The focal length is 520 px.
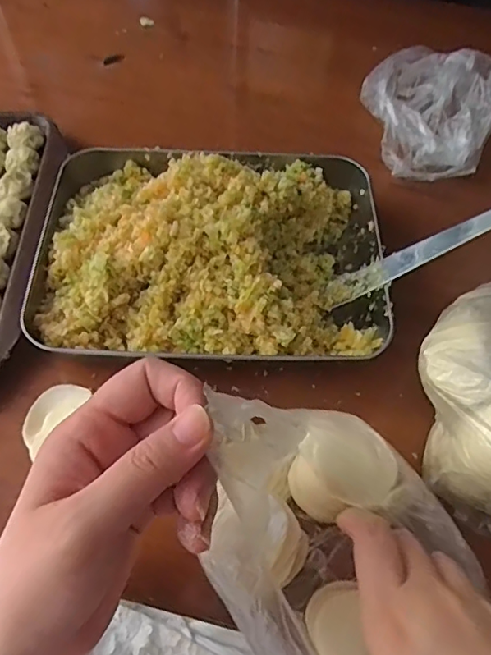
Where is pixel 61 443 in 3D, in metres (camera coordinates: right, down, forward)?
(-0.072, 0.045, 0.204)

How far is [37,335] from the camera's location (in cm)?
35.4

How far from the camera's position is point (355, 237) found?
43.9 cm

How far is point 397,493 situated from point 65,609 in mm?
191

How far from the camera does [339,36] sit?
88.9 centimetres

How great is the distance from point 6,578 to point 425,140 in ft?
1.544

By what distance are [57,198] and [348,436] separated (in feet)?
0.948

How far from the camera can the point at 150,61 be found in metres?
0.820

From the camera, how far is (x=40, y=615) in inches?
7.09

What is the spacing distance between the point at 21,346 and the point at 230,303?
0.488ft

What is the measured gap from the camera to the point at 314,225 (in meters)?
0.424

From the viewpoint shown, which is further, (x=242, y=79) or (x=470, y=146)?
(x=242, y=79)

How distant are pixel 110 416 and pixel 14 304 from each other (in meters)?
0.194

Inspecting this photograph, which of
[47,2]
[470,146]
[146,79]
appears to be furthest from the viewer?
[146,79]

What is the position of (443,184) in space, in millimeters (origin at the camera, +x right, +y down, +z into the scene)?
(196, -141, 515)

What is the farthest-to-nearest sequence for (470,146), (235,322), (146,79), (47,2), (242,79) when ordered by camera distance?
(242,79)
(146,79)
(47,2)
(470,146)
(235,322)

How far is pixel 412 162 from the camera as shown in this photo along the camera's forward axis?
19.62 inches

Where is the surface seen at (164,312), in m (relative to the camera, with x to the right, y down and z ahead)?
(-0.056, -0.010, 0.361)

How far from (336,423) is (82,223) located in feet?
0.767

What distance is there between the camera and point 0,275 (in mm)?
405

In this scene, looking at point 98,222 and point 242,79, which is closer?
point 98,222

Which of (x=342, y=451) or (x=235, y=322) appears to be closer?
(x=342, y=451)

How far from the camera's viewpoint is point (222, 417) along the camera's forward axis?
21.1 cm
